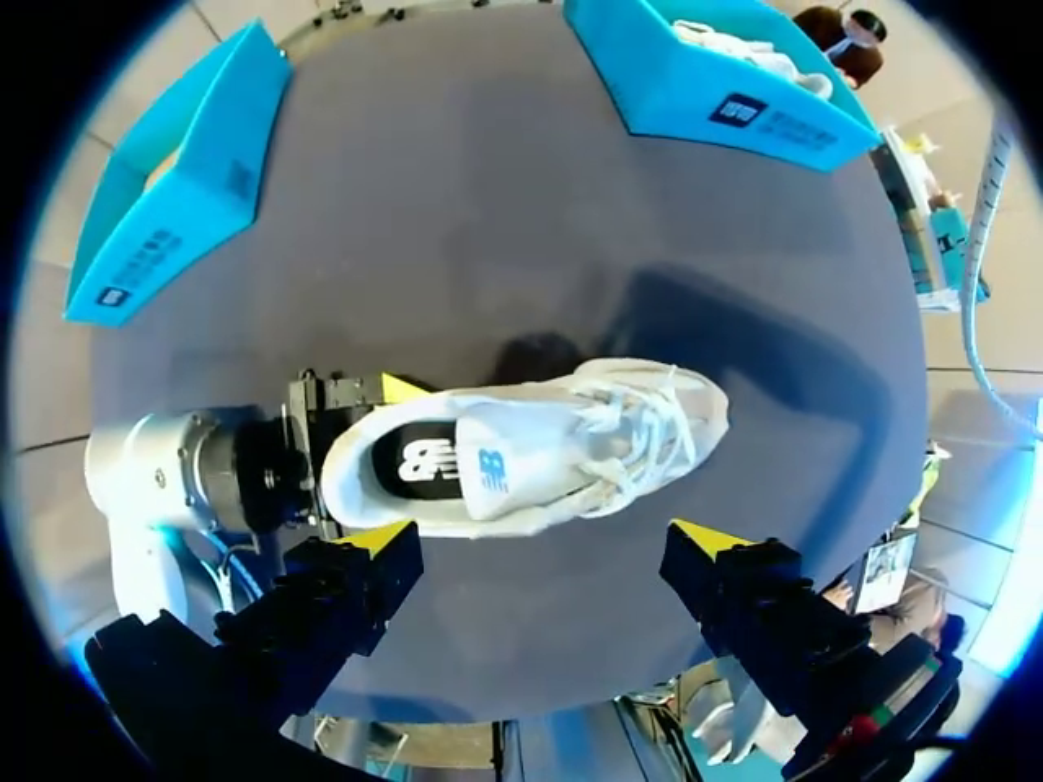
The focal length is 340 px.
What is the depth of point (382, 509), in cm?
18.8
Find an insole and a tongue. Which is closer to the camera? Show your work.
Insole: pixel (414, 456), depth ≈ 22.6 cm
Tongue: pixel (519, 455), depth ≈ 18.5 cm
Compare the depths: 18.5 < 22.6
Closer to the camera: tongue
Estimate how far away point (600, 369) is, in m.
0.262
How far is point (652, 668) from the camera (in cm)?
31.2
